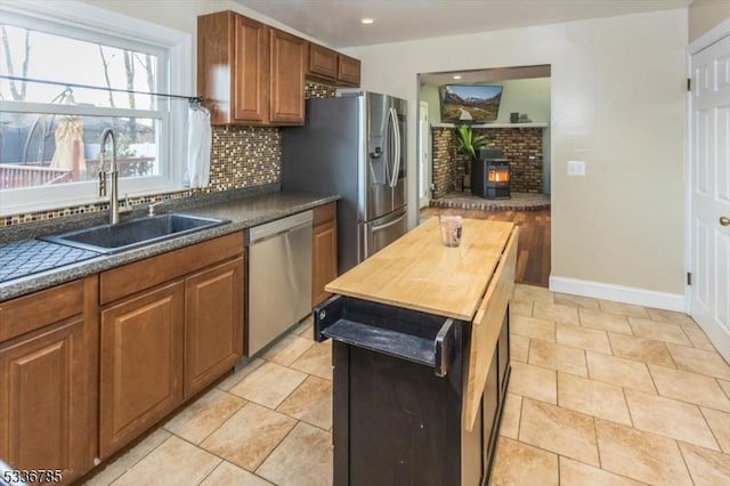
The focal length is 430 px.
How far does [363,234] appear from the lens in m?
3.55

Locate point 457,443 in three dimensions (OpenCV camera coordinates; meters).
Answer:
(0.28, 0.60, 1.28)

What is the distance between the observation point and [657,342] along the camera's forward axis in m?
2.98

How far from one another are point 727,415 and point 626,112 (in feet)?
8.01

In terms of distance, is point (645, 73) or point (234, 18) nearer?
point (234, 18)

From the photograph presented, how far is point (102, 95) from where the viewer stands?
7.92 feet

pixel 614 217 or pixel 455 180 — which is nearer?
pixel 614 217

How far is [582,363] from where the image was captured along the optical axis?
8.88 ft

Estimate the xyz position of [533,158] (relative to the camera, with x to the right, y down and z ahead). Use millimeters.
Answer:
(3908, -1974, 9891)

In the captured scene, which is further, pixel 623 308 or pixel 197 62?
pixel 623 308

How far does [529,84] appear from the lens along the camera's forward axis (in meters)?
9.47

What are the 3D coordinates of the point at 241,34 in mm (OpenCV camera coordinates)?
(-803, -1351, 2764)

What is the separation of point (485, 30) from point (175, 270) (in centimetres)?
345

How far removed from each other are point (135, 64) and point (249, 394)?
2.09 m

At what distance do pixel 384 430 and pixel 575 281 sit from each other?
319cm

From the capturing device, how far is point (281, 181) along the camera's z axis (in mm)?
3779

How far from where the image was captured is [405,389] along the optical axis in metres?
1.35

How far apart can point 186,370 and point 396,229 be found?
242 centimetres

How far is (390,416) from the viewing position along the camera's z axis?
4.53ft

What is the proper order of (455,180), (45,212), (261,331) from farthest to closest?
(455,180) > (261,331) > (45,212)

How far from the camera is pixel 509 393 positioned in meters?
2.38

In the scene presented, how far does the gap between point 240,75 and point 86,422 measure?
214 cm

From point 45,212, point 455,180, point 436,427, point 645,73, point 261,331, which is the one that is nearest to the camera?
point 436,427
